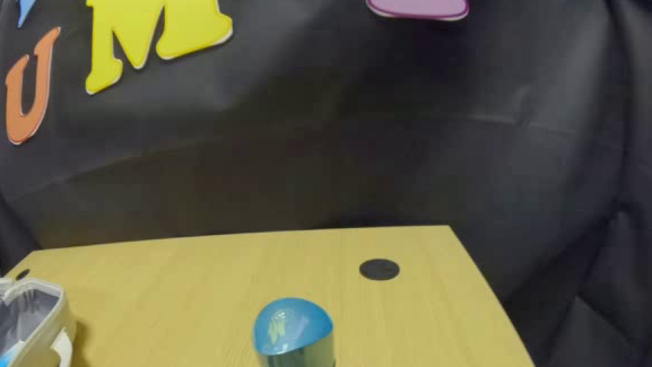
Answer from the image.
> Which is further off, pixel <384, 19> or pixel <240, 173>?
pixel <240, 173>
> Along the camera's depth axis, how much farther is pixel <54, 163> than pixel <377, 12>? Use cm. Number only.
9.3
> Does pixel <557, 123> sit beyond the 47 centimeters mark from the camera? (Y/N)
Y.
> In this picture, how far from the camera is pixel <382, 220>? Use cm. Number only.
72.2
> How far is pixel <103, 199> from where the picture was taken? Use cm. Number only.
69.9
